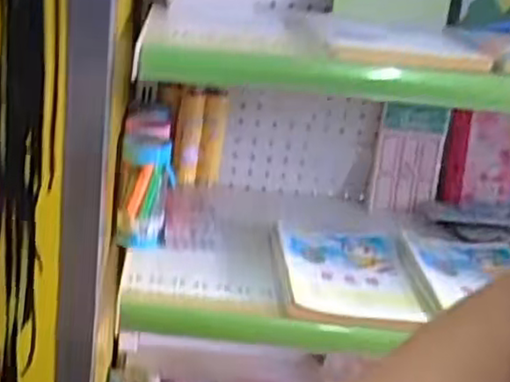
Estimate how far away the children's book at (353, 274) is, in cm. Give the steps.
Edge pixels: (278, 225), (429, 317)
True span ≈ 20.3 cm
Span in pixels = √((429 − 278)² + (317 − 225)²) = 177 px
Focal length ≈ 690 px
Depth = focal length × true span / span in pixels = 690 × 20.3 / 177 = 79.1 cm
